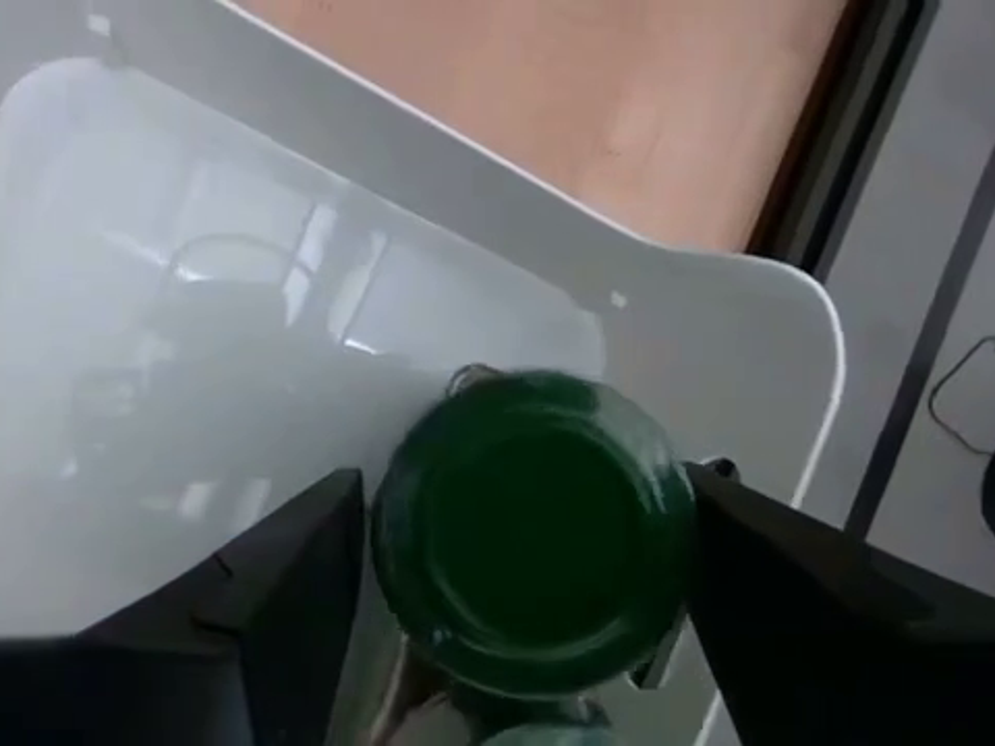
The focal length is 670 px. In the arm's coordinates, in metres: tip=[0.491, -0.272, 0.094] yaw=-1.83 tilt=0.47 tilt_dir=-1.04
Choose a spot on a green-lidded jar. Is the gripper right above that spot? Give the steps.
Green-lidded jar: pixel (535, 506)
Where the gripper would land: (509, 489)
Offset right in the picture ≈ -0.006 m (measured parallel to the ground, though from here the point appears right of the landing spot)
Offset up in the picture ≈ 0.002 m
Picture right, in the arm's axes = (cos(yaw), sin(yaw)) = (cos(-1.83), sin(-1.83)) = (-0.256, -0.967)
Picture up, in the arm's axes = (-sin(yaw), cos(yaw)) = (0.967, -0.256)
Move = offset right · picture right + offset up · picture up = -0.006 · (-0.256, -0.967) + 0.002 · (0.967, -0.256) = (0.003, 0.005) m
Goal = tip + move = (0.491, -0.272) + (0.003, 0.005) = (0.494, -0.267) m
Length of the move = √(0.003² + 0.005²) = 0.006 m
Lined up (within 0.02 m)? 0.006 < 0.02, so yes
